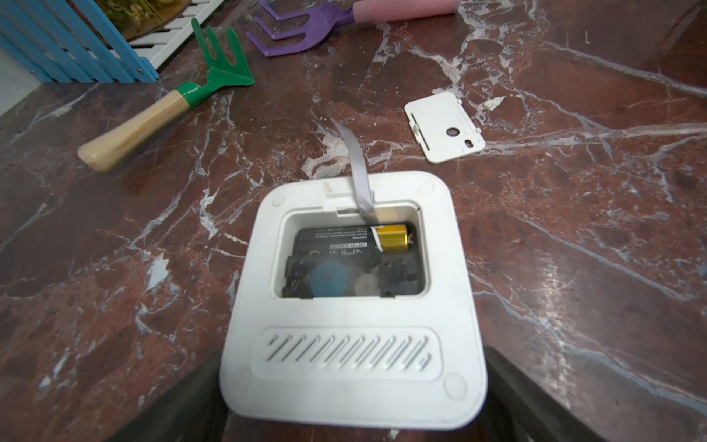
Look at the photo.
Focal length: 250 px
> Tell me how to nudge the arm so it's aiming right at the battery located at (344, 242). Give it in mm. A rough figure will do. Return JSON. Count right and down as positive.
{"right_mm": -3, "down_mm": -32}
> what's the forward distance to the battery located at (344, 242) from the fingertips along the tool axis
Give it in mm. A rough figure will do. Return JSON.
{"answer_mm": 29}
